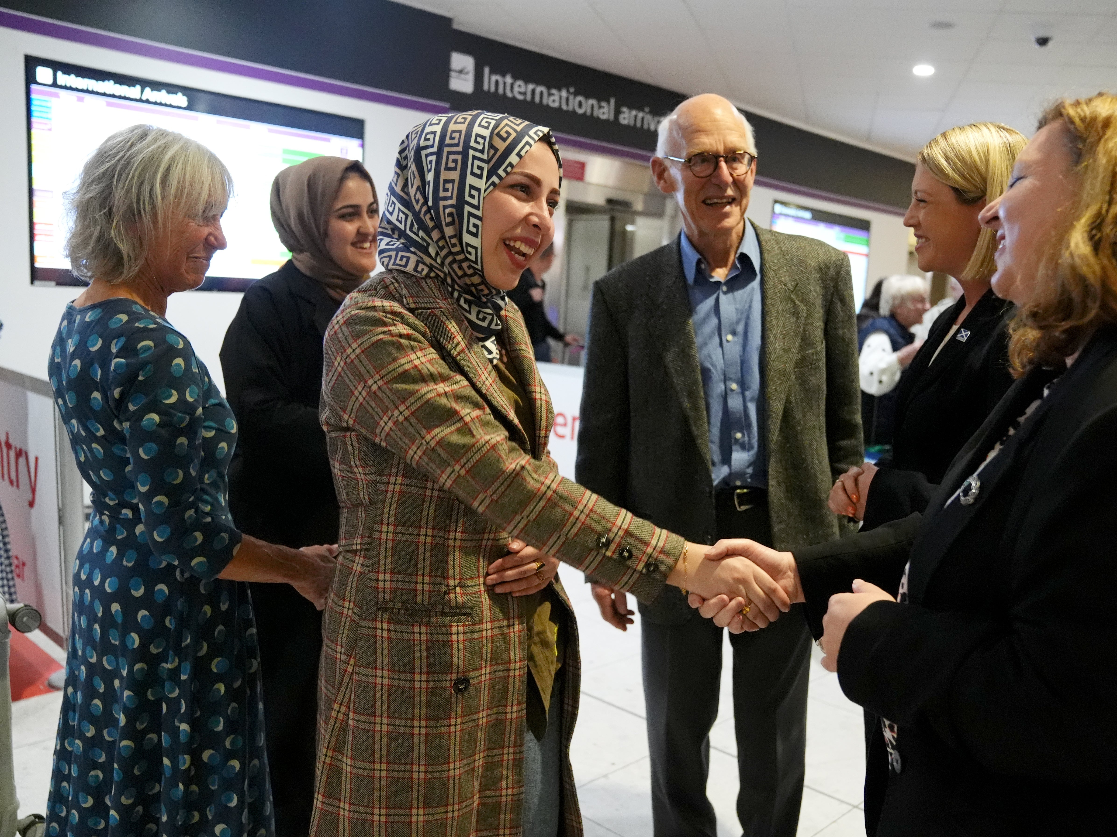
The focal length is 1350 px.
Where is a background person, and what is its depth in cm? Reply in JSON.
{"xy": [292, 452], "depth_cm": 270.2}
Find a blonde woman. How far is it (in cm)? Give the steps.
Position in the image: (954, 340)
Opposite edges: (897, 518), (986, 123)
Apparent span = √((986 - 897)² + (518 - 123)²) = 405 px
True span ≈ 71.0 cm
Distance = focal length · true span / apparent span = 1350 · 71.0 / 405 = 236.7 cm
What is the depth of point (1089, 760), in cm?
154.8
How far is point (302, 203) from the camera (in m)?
2.83
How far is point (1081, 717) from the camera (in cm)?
153.5
